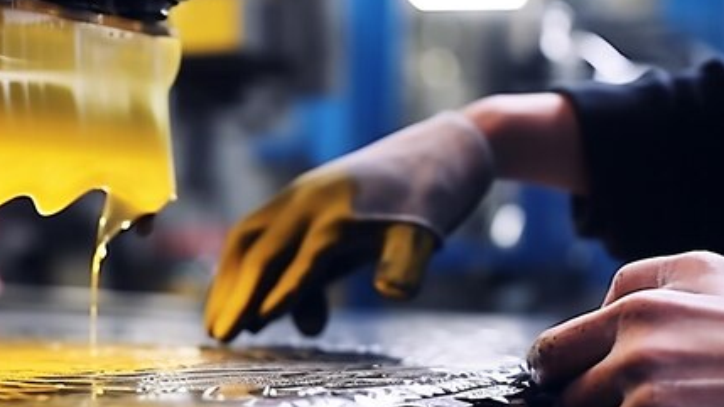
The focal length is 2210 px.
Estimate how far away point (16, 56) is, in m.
1.087
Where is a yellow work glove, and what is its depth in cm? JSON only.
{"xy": [351, 227], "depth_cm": 126.2}
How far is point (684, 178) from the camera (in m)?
1.378
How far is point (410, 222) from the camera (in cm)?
127.5
